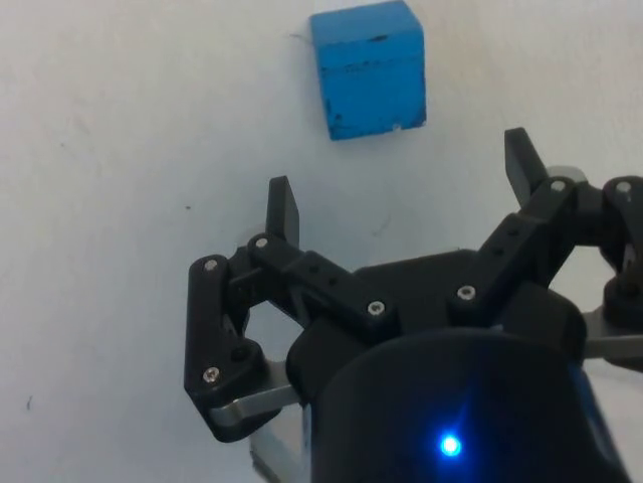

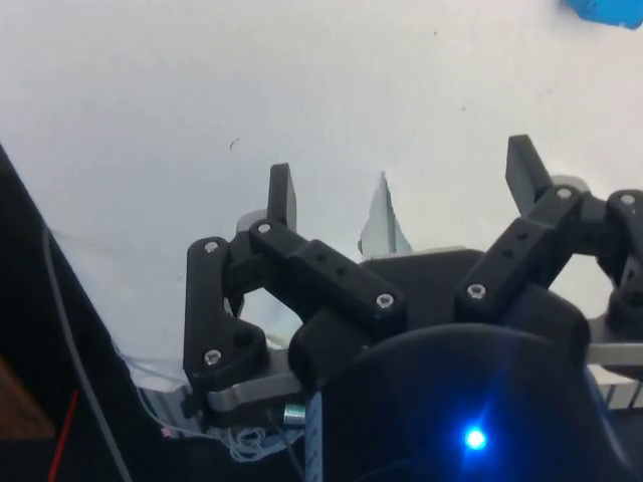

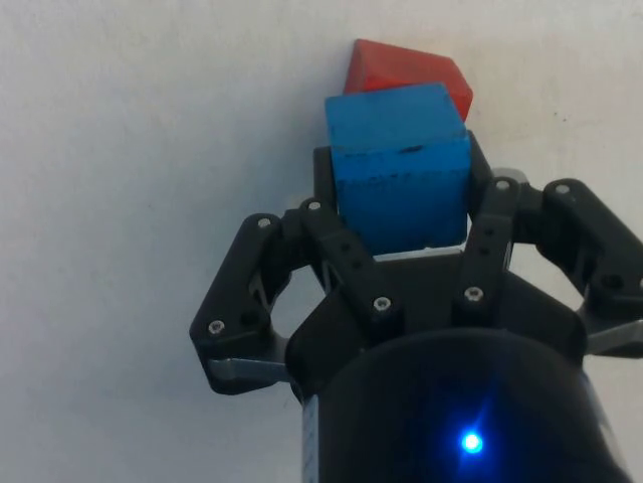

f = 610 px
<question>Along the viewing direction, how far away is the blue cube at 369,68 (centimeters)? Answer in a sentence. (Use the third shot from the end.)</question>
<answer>The distance between the camera and the blue cube at 369,68 comes out to 28.9 cm.</answer>
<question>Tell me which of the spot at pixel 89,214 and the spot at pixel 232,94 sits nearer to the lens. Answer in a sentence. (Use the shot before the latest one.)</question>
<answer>Between the spot at pixel 89,214 and the spot at pixel 232,94, the one that comes first in depth is the spot at pixel 232,94.</answer>
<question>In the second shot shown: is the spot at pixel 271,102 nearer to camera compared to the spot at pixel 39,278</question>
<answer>yep</answer>
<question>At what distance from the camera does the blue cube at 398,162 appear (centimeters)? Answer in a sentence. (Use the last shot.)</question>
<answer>The range from the camera to the blue cube at 398,162 is 20.0 cm.</answer>
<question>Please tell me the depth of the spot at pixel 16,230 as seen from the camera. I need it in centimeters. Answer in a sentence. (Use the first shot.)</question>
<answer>The distance between the lens and the spot at pixel 16,230 is 38.2 cm.</answer>
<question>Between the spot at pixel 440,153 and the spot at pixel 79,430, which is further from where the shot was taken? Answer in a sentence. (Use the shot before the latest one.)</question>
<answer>Depth comparison of the spot at pixel 79,430 and the spot at pixel 440,153: the farther is the spot at pixel 79,430.</answer>
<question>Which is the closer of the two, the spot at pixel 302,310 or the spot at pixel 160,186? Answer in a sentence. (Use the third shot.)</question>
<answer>From the camera's viewpoint, the closer of the spot at pixel 302,310 and the spot at pixel 160,186 is the spot at pixel 160,186.</answer>
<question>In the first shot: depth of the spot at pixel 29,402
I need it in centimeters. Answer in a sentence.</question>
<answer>Judging by eye, the spot at pixel 29,402 is 46.7 cm from the camera.</answer>
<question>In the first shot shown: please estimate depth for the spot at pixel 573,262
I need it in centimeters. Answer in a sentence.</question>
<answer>The scene depth at the spot at pixel 573,262 is 43.2 cm.</answer>
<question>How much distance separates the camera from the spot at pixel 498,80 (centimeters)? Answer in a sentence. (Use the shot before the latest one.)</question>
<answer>The distance between the lens and the spot at pixel 498,80 is 56.4 cm.</answer>
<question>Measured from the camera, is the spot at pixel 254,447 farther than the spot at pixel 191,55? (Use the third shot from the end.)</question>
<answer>yep</answer>
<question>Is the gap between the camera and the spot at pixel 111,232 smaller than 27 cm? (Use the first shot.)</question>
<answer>nope</answer>
